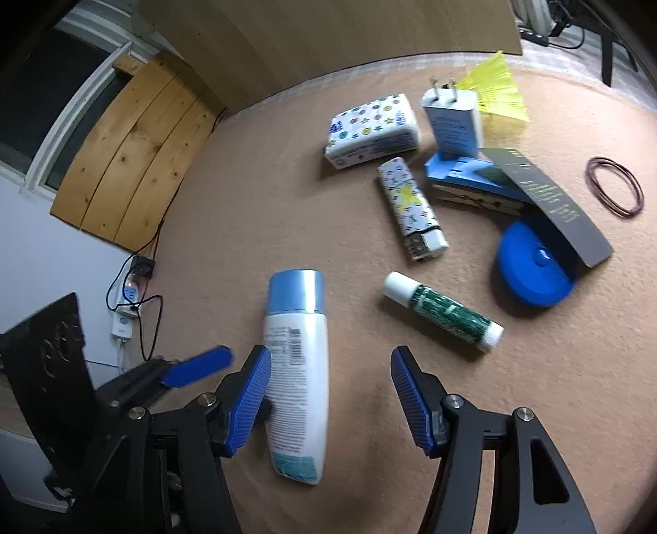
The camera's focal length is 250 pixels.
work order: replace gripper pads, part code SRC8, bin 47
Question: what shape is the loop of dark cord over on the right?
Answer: roughly a round ring

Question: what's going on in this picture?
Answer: a black gripper with blue pads is over a tan surface holding a white bottle, a green and white tube, small boxes, a charger and a few other small items.

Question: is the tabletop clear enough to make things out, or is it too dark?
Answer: clear enough, fairly well lit

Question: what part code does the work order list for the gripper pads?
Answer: the part code is SRC8.

Question: camera to point [241, 463] distance pls
Tell me briefly.
Answer: About 18.1 cm.

